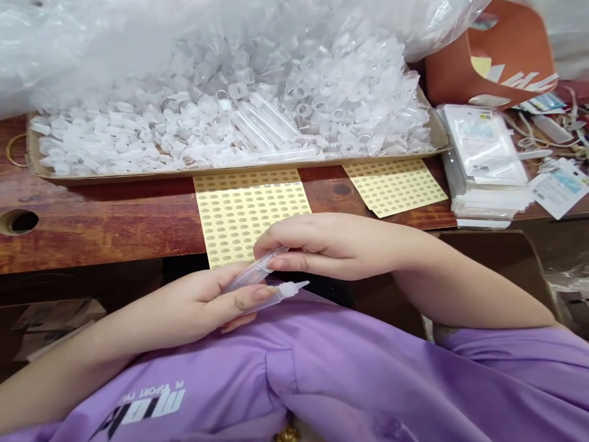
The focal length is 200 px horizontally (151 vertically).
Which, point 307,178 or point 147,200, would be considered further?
point 307,178

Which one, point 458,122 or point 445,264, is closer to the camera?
point 445,264

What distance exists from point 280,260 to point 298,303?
117 mm

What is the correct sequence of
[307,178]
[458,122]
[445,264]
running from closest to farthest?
[445,264]
[307,178]
[458,122]

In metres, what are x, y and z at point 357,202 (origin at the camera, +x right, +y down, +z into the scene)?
(0.076, -0.031, 0.271)

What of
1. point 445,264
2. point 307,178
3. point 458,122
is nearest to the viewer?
point 445,264

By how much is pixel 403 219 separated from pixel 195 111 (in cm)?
29.7

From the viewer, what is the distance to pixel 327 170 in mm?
271

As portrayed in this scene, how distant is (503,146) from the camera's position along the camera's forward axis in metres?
0.331

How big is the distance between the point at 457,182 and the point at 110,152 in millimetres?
411

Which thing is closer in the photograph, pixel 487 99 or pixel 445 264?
pixel 445 264

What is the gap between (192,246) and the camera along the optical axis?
0.191 m

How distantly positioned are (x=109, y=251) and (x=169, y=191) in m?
0.097

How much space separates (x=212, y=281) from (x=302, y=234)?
0.261ft

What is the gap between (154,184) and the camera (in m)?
0.197

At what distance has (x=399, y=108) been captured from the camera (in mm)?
289

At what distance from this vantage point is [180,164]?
197 millimetres

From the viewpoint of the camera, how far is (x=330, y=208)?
0.837 feet

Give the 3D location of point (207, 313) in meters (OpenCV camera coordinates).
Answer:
(-0.057, 0.081, 0.124)

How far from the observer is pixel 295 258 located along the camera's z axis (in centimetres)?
14.4

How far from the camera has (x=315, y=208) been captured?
9.75 inches

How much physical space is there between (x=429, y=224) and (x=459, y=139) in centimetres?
15.9

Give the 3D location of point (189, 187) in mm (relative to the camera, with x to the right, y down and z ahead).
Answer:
(-116, -49, 206)
